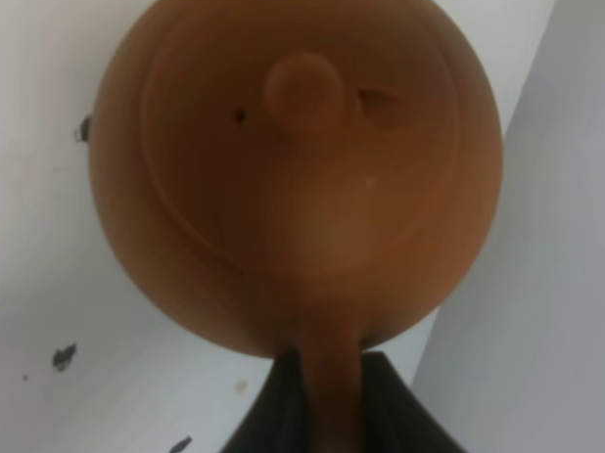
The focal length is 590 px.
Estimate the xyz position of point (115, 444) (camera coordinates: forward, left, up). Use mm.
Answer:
(256, 80, -93)

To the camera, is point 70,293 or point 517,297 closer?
point 70,293

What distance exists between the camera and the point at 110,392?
24.1 centimetres

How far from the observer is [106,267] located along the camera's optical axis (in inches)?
8.38

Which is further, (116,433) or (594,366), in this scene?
(594,366)

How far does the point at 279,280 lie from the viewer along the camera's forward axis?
0.397ft

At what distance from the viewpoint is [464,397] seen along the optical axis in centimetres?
44.1

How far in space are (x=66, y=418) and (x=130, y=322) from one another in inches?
1.73

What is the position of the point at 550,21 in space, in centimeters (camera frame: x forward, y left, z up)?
(34.4, -14.2, 11.7)

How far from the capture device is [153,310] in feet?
0.78

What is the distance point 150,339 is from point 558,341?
0.28 metres

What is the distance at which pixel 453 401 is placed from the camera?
1.466 feet

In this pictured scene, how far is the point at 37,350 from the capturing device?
0.21 metres

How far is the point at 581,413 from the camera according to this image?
0.39m

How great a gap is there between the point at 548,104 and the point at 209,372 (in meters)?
0.26

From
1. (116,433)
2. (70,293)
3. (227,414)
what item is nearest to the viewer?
(70,293)

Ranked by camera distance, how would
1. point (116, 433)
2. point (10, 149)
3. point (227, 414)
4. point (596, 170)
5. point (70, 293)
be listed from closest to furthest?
1. point (10, 149)
2. point (70, 293)
3. point (116, 433)
4. point (227, 414)
5. point (596, 170)

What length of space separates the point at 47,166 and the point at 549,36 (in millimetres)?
292

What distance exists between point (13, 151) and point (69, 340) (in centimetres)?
7.6

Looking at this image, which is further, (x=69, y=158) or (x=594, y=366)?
(x=594, y=366)

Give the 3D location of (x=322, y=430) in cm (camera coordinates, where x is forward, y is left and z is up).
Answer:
(9.7, -0.3, -3.3)

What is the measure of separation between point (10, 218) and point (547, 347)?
34.0 cm

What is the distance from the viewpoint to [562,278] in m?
0.39
